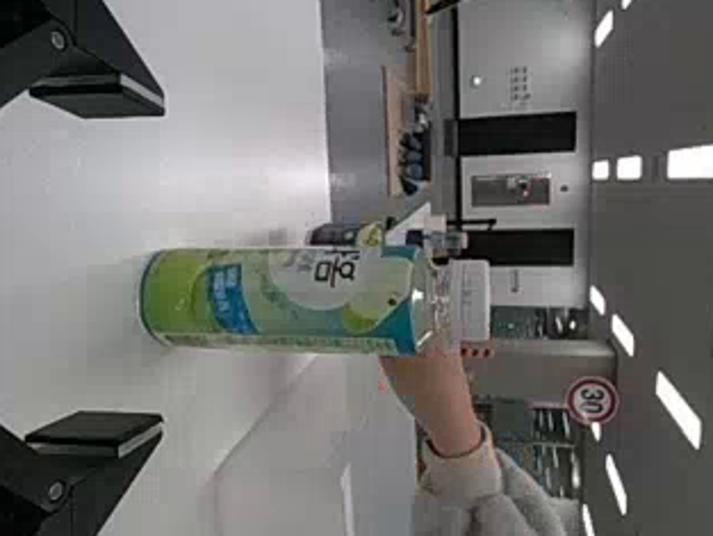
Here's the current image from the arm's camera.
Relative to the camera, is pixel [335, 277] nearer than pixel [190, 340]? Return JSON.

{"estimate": true}

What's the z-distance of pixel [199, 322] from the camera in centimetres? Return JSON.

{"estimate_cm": 27.6}

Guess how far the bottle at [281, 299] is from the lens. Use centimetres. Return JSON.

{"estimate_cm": 25.7}

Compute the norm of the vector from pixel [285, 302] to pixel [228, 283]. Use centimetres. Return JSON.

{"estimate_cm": 3.4}

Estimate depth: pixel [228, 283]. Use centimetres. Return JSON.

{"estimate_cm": 26.7}

